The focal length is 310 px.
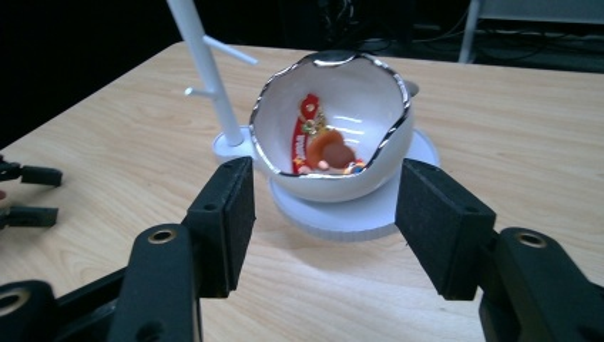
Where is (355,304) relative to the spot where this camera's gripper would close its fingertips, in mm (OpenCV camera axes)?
(31, 90, 115)

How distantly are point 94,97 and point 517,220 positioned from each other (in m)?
0.68

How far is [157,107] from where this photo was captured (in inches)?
19.93

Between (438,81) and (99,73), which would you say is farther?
(99,73)

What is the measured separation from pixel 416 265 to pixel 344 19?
6.084ft

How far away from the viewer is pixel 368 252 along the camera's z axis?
0.26 m

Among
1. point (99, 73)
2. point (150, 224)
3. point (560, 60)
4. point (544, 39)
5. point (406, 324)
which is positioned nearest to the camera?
point (406, 324)

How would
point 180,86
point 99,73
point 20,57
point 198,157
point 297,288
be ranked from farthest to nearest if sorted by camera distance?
point 99,73
point 20,57
point 180,86
point 198,157
point 297,288

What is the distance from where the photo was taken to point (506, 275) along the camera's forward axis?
63mm

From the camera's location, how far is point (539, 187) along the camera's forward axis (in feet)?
0.88

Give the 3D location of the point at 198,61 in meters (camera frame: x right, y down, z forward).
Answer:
(-0.098, -0.106, 0.297)

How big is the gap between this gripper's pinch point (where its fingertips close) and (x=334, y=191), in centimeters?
12.2

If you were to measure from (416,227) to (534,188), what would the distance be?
244 mm

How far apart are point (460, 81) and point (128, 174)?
1.457 feet

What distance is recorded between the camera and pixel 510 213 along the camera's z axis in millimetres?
256

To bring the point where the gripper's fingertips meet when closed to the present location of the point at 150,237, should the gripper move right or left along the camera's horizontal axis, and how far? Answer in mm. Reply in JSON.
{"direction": "left", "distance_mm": 42}

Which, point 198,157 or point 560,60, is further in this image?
point 560,60

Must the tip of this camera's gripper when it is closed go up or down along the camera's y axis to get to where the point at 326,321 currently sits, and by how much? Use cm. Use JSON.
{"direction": "down", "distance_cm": 10.0}

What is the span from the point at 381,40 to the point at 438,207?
2114 millimetres

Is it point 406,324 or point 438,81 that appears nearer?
point 406,324

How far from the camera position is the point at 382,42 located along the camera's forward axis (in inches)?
76.23

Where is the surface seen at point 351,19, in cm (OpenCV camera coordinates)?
(30.2, -91.4, 184.3)

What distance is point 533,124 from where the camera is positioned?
1.057 ft

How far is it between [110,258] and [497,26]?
2.20m

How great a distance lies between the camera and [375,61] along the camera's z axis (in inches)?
10.06

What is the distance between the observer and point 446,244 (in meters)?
0.08

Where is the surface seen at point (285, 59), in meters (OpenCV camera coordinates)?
(-0.026, -0.198, 0.542)
